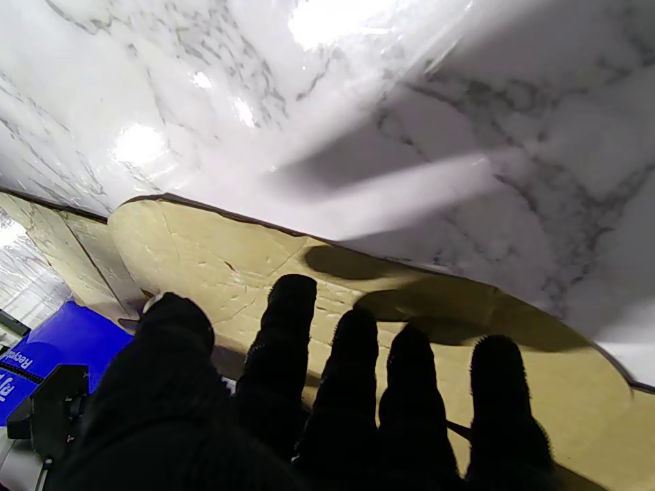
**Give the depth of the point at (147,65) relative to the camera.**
5.1 in or so.

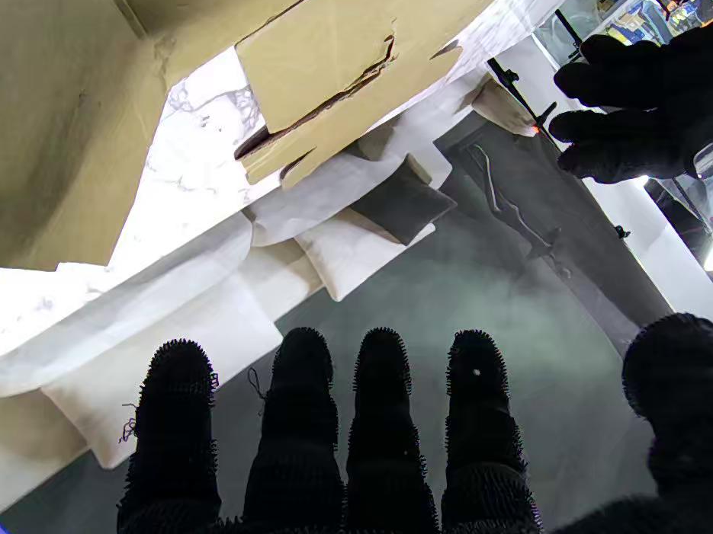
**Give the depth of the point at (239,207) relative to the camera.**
19.1 in or so.

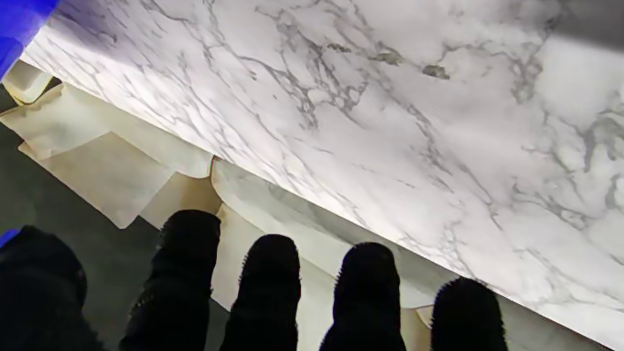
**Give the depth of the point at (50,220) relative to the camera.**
32.4 in or so.

